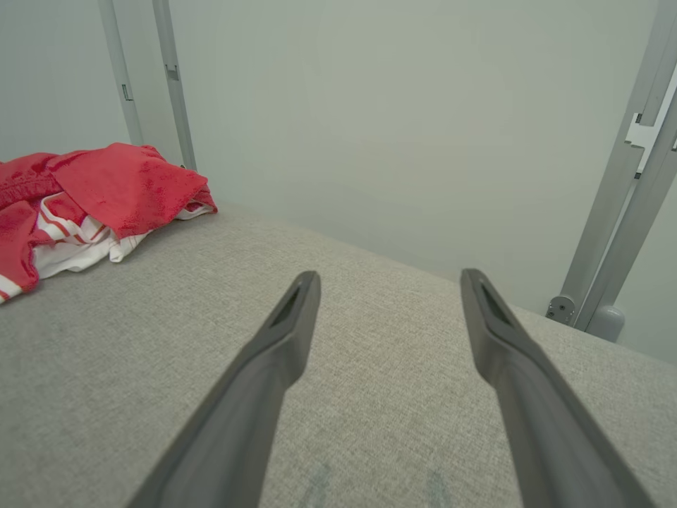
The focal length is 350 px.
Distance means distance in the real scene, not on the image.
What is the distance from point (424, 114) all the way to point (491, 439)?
19.45 inches

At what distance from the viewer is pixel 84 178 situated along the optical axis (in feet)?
1.15

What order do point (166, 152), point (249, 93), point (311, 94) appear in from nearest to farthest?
point (311, 94) → point (249, 93) → point (166, 152)

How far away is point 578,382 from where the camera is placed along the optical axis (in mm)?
200

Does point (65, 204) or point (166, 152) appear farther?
point (166, 152)

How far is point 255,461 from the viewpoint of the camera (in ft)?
0.22

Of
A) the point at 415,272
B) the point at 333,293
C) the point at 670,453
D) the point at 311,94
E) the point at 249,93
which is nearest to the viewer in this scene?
the point at 670,453

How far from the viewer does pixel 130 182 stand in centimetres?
34.5

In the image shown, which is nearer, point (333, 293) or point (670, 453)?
point (670, 453)

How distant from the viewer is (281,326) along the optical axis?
0.09m

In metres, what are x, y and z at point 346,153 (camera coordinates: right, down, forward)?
(0.016, -0.192, 0.666)

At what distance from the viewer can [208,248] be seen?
34.3cm

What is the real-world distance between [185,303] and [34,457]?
118 millimetres

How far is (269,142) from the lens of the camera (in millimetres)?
794

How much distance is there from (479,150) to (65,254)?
50.4 cm

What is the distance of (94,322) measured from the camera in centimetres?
24.5

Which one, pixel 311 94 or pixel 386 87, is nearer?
pixel 386 87

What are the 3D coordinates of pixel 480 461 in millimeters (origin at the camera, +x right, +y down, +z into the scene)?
(66, 96, 154)

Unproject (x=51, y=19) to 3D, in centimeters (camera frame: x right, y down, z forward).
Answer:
(-58.4, -47.8, 73.3)

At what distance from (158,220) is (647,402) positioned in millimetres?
408

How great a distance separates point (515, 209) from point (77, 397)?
0.53 m

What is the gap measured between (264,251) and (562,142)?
0.41 metres

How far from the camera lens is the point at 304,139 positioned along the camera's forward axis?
724mm
